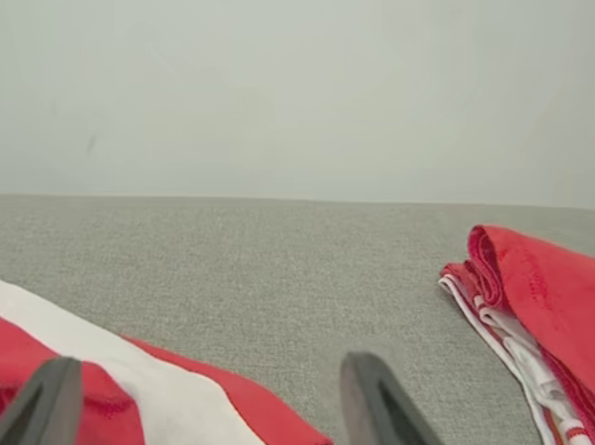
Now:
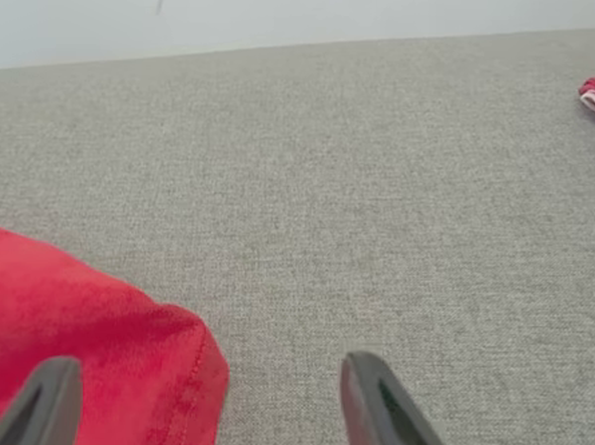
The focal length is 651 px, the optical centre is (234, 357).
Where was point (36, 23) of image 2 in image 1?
out of view
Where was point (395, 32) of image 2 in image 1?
[302, 187]
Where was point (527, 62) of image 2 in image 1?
[402, 238]
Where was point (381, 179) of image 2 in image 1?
[261, 346]
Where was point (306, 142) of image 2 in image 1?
[201, 304]
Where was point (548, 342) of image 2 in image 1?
out of view
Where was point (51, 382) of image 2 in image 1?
on the gripper
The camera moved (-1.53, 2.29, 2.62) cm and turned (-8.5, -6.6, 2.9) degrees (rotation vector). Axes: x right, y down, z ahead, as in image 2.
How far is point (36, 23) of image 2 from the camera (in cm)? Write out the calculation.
In image 1: out of view, so can't triangulate
Depth ~ 61.5 cm
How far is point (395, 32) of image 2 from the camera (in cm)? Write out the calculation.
In image 1: (302, 187)
Lens distortion: small
With the camera's turn undone = (302, 187) rotated by (8.5, 6.6, -2.9) degrees = (373, 69)
Parallax in y = 69 - 32 = 37 px
Pixels from centre = 69 - 357 = -288 px
Depth = (focal length * move down - pixels from centre * move ahead) / parallax = (651 * 2.29 - (-288) * 2.62) / 37 = (1490.79 - (-754.56)) / 37 = 2245.35 / 37 = 60.7 cm
